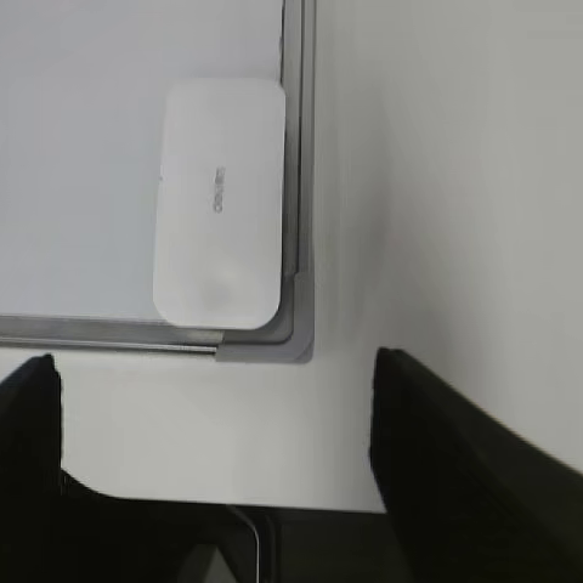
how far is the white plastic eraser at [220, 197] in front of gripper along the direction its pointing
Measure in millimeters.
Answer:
188 mm
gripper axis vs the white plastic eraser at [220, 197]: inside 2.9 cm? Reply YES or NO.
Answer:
YES
